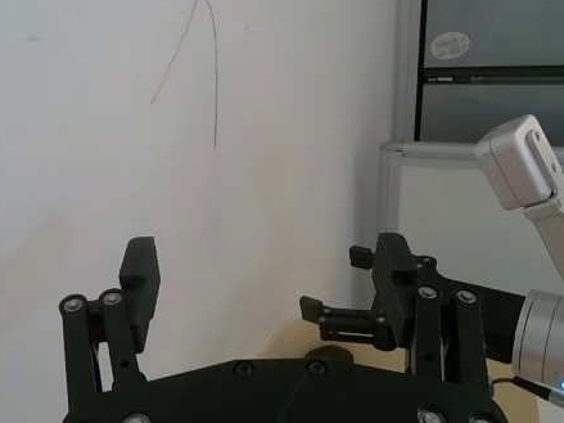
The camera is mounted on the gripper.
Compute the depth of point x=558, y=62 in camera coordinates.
1.145 metres
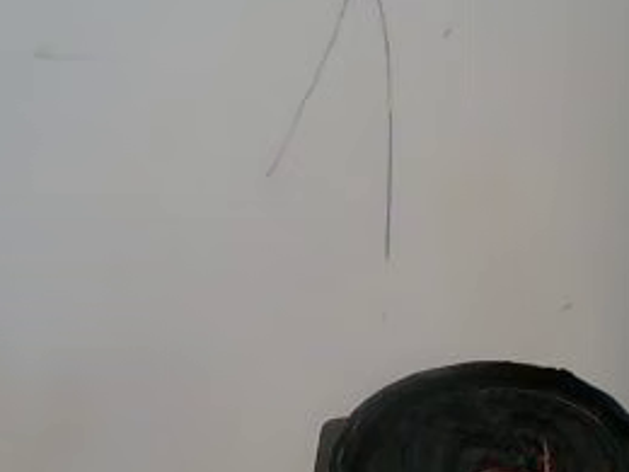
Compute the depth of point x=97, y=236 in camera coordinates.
0.328 metres
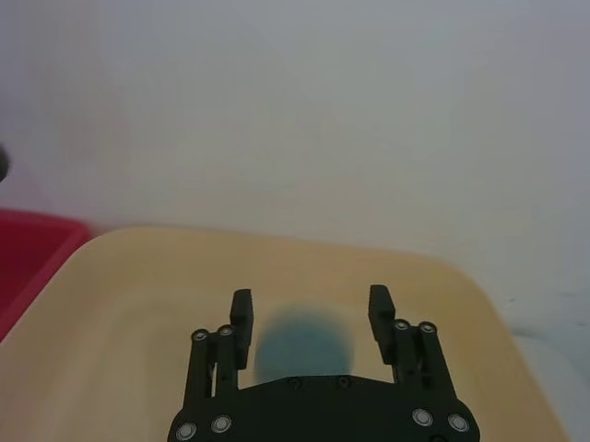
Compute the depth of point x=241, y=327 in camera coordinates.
0.155 metres
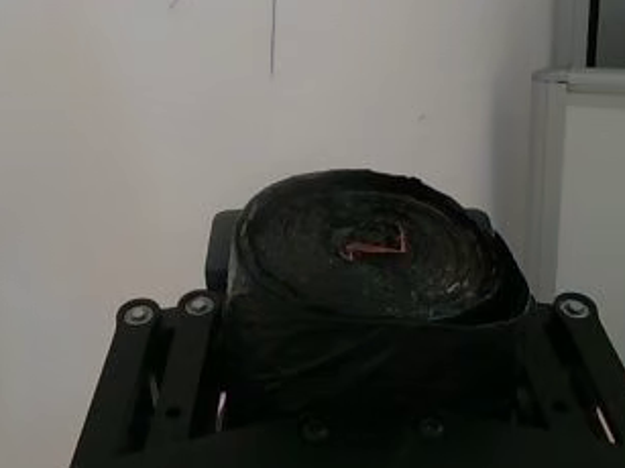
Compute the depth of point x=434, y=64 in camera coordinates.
0.724 metres
